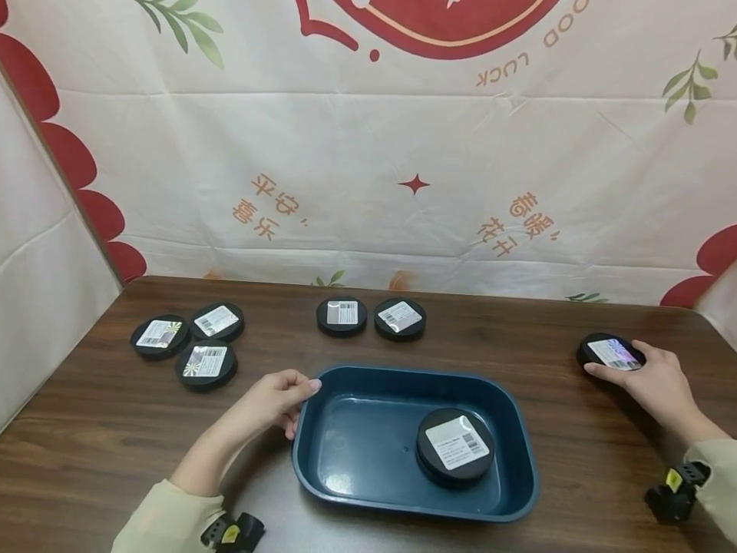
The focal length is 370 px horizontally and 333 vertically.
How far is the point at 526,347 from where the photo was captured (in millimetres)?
567

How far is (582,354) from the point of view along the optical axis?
0.536 meters

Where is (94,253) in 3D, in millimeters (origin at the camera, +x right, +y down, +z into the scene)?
(-439, -40, 558)

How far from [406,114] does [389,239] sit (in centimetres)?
20.6

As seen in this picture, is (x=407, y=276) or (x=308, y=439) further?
(x=407, y=276)

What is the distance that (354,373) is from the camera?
1.757 ft

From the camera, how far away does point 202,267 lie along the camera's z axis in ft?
2.133

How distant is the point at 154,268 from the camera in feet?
2.164

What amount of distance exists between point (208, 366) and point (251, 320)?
115mm

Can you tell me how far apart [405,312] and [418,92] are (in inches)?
13.31

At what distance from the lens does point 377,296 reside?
2.066 feet

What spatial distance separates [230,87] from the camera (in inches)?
16.80

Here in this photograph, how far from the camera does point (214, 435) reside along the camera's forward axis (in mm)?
343

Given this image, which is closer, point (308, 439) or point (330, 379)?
point (308, 439)

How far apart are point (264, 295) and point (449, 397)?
1.152 ft

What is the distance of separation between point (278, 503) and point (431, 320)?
35.1 centimetres

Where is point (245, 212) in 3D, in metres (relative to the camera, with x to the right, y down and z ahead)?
(-0.190, -0.110, 0.552)

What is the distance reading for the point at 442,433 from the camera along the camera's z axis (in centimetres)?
41.2

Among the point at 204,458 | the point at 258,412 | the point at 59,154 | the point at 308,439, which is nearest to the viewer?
the point at 204,458

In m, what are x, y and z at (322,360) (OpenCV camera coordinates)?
(-0.069, 0.140, 0.540)

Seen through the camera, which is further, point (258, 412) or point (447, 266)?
point (447, 266)

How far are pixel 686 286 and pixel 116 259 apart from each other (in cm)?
96.7

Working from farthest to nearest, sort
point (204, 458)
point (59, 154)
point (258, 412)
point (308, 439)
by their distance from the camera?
1. point (59, 154)
2. point (308, 439)
3. point (258, 412)
4. point (204, 458)
